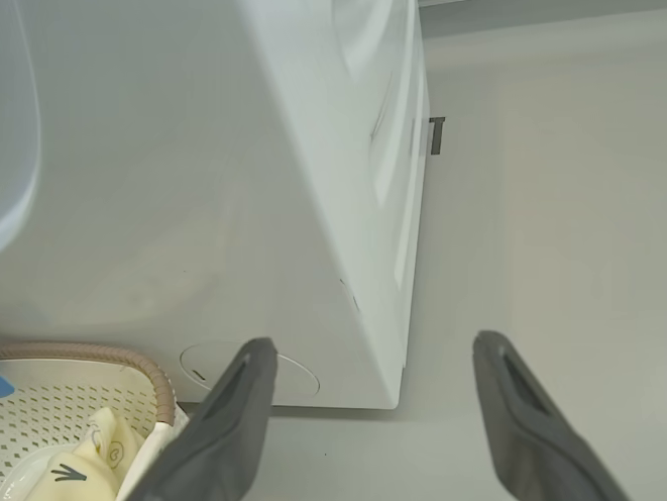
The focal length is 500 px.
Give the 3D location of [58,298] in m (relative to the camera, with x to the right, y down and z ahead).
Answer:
(-0.181, 0.032, 0.339)

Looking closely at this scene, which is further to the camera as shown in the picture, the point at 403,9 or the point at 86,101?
the point at 403,9

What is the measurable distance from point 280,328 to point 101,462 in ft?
0.606

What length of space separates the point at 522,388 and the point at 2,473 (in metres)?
0.574

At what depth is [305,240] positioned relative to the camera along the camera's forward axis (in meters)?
0.244

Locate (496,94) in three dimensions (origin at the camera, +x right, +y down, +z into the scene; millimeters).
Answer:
(226, -214, 679)

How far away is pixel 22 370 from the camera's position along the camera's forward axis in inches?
16.49

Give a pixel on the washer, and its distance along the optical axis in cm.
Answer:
(216, 175), 22.1 cm

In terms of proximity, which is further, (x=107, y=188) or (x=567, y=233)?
(x=567, y=233)

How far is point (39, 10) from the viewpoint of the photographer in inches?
6.97

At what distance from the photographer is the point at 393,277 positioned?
0.377 metres

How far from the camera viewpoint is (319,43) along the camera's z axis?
22.7cm

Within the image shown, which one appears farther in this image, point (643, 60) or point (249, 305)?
point (643, 60)

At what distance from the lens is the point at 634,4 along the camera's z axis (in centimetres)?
72.3

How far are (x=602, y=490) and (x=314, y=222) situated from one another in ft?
0.592

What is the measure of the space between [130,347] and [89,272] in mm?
102

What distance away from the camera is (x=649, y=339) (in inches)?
15.72

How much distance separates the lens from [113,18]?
6.86 inches
